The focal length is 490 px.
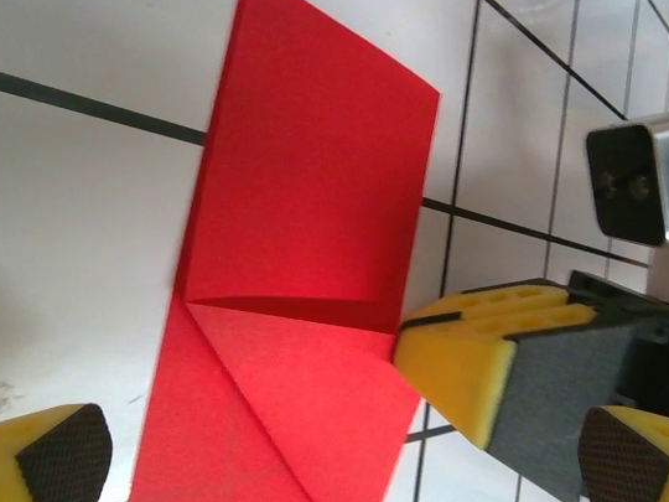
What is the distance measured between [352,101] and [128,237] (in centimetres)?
9.0

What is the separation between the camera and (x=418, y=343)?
0.541ft

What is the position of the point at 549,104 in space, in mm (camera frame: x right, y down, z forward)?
(121, -82, 273)

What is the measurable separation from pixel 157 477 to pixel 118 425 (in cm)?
2.0

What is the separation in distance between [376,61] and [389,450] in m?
0.153

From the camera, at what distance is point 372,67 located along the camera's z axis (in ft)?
0.583

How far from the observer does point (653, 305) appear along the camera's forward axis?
0.158 metres

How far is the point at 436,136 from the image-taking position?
206 mm

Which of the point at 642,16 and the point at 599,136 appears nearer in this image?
the point at 599,136

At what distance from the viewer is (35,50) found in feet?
0.353

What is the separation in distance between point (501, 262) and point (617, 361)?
11.0cm

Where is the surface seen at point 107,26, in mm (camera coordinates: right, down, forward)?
(-55, -54, 117)

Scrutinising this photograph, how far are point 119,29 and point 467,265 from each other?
0.171 meters

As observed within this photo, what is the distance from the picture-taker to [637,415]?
0.083 m

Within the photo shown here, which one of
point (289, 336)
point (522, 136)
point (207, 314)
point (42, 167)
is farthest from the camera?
point (522, 136)

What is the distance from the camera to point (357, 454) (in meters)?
0.188

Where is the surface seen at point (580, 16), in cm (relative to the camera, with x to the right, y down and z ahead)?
(14.8, -14.1, 29.2)

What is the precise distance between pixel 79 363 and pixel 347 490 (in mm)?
114

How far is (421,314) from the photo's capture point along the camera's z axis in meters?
0.191

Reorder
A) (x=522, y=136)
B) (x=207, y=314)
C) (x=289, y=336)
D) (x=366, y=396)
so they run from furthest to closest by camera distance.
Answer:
(x=522, y=136) → (x=366, y=396) → (x=289, y=336) → (x=207, y=314)

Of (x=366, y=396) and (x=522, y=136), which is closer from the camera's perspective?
(x=366, y=396)

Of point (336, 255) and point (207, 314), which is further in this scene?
point (336, 255)

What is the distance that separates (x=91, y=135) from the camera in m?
0.117
